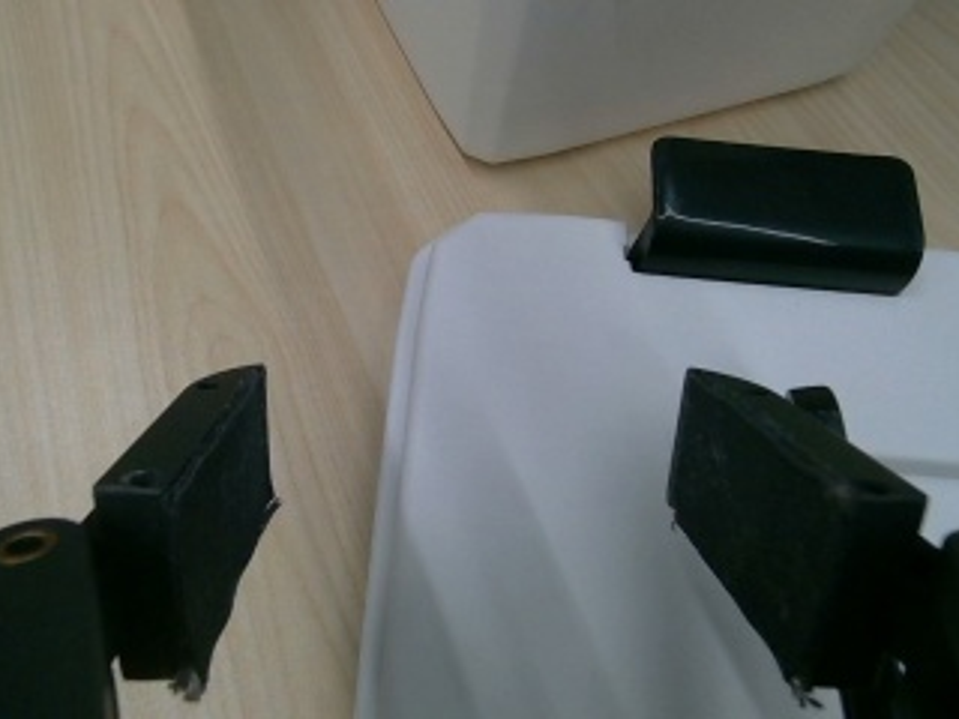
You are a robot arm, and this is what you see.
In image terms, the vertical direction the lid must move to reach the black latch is up.
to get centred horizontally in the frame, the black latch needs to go left.
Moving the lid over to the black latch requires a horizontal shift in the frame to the right.
